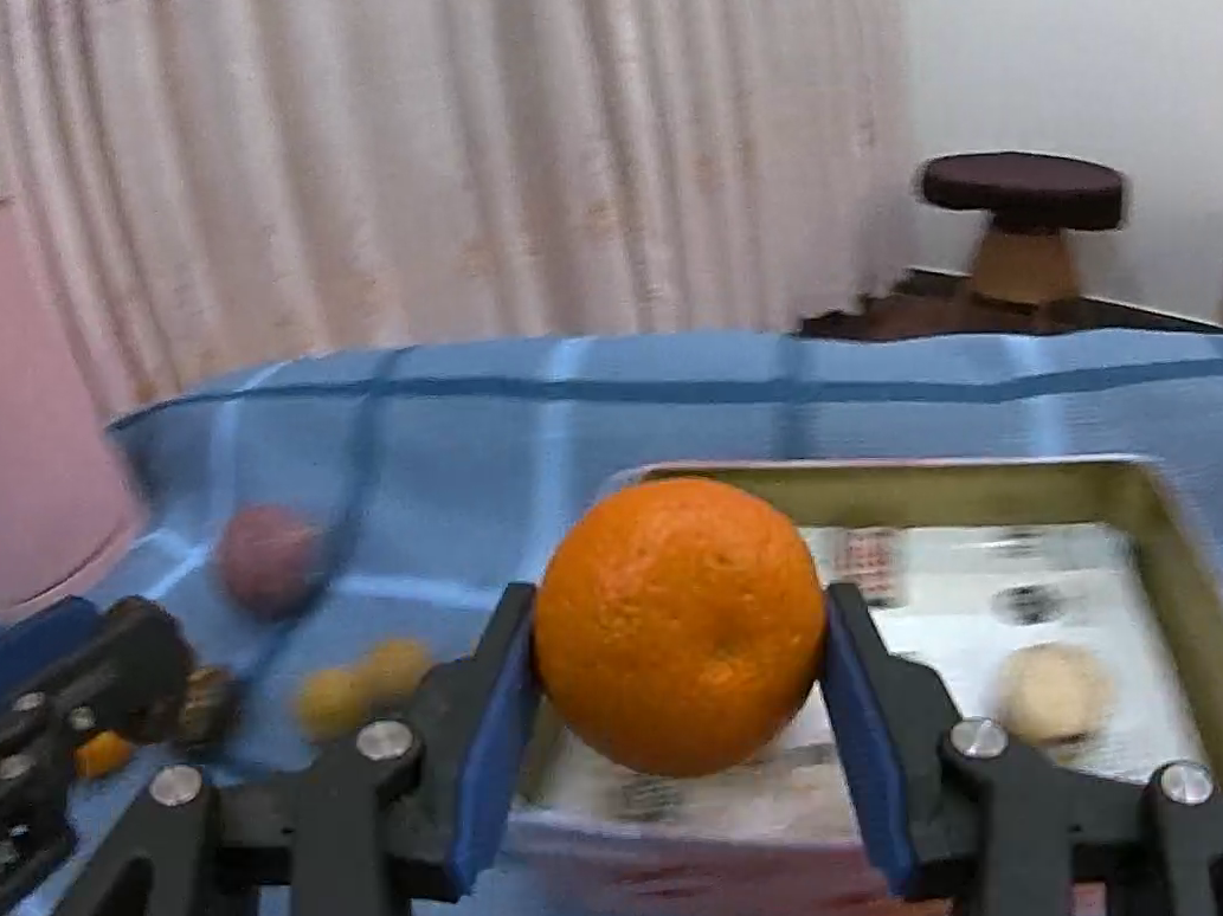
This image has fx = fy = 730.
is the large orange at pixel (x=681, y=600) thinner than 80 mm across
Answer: yes
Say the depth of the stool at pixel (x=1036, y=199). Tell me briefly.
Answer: Its depth is about 1650 mm.
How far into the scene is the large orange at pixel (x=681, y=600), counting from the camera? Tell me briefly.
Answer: Estimated at 98 mm.
